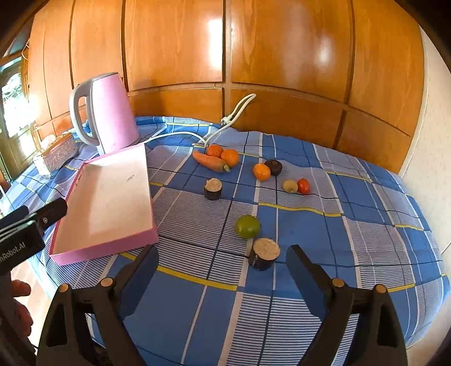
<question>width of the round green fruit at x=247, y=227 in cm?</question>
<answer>around 3.5 centimetres</answer>
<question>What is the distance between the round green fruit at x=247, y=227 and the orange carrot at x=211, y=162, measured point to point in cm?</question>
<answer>around 17.5 centimetres</answer>
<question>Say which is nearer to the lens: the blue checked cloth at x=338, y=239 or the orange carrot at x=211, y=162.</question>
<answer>the blue checked cloth</answer>
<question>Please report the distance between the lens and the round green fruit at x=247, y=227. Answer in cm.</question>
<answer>around 22.5 centimetres</answer>
